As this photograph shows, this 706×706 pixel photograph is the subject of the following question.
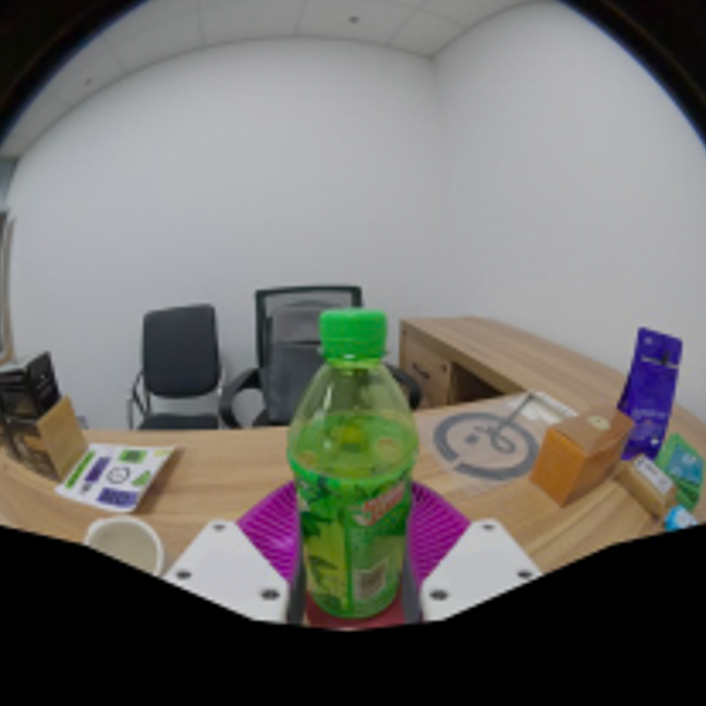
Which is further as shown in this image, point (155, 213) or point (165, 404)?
point (165, 404)

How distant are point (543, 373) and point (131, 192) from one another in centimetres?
193.6

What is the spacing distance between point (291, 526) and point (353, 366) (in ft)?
0.209

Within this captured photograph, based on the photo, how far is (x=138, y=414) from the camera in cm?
128.2

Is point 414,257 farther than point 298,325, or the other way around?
point 414,257

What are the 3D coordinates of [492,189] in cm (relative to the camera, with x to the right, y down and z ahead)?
(66.1, -77.8, 113.6)

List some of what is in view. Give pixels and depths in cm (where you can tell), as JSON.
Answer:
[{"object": "paper sheet", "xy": [110, 479], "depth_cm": 25.3}, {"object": "round coaster", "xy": [489, 441], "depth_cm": 37.4}, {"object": "green plastic bottle", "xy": [353, 458], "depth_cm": 9.3}, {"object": "cardboard box", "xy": [581, 451], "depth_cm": 21.5}, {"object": "wooden table", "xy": [240, 486], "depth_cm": 29.4}, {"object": "purple carton", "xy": [653, 393]}]

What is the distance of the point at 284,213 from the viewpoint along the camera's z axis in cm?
131.0

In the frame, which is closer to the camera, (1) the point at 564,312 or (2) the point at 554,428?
(2) the point at 554,428

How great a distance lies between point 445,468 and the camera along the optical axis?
1.071 feet

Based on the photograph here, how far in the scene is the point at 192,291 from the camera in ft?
4.268

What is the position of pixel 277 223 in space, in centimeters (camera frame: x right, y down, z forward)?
(-36.1, -62.9, 131.6)

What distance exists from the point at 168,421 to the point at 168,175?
4.029ft

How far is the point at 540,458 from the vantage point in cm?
27.2

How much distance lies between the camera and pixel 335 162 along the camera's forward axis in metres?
1.291

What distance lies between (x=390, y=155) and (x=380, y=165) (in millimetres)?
98

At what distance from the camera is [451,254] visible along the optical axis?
1560mm

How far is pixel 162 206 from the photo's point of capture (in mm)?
1137
